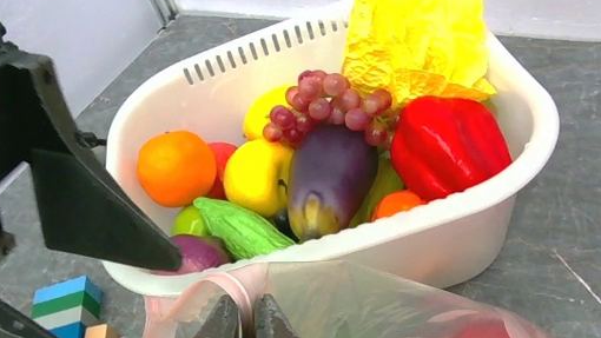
1. Does aligning the hand with the eggplant located at column 336, row 161 involve moving right? (Y/N)
Y
2. The white basket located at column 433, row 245: left or right of the hand?
right
3. Which way, and how far, should the hand shift sideways to be centered on the red pepper (mm)? Just the number. Use signs: + is right.
137
4. Estimate the camera's range to the red pepper. [mm] Just the number.
346
5. What forward advance puts the fingertips level with the eggplant located at column 336, row 161 (mm)? Just the number.
227
6. Would a 200 millimetres advance of the TCP along its approach vector fall short of the white basket? (Y/N)
N
